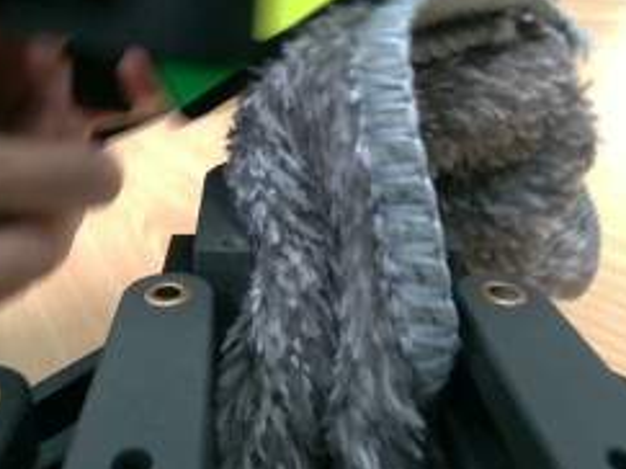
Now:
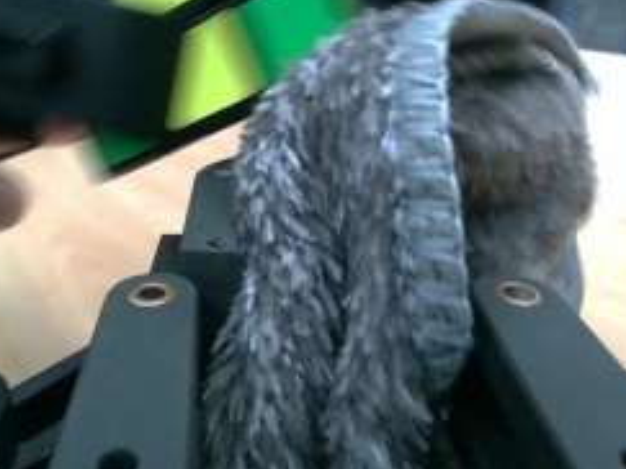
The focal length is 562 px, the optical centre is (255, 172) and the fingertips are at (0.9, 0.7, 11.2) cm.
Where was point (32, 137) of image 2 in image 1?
[123, 103]
